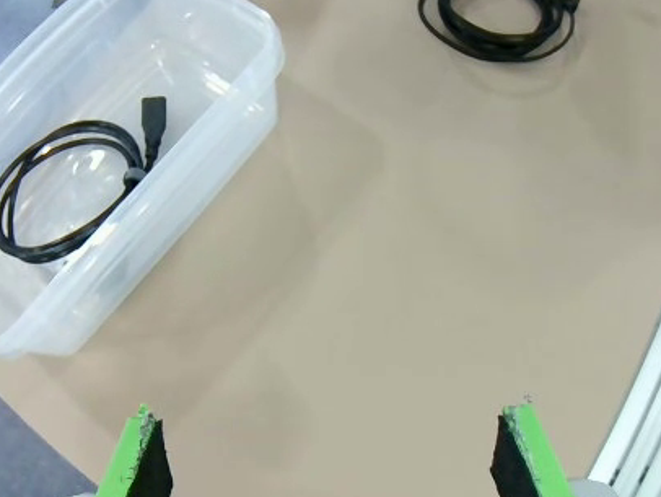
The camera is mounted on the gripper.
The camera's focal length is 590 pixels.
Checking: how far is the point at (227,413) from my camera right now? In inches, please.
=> About 17.3 inches.
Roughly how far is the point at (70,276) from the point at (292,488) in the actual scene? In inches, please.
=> Best guess: 8.7 inches.
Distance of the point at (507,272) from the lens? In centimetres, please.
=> Looks like 46.2 centimetres.
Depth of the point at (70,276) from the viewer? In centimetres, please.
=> I'd say 37.0 centimetres.
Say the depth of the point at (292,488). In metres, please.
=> It's about 0.415 metres away.
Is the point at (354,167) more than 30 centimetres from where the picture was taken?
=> yes
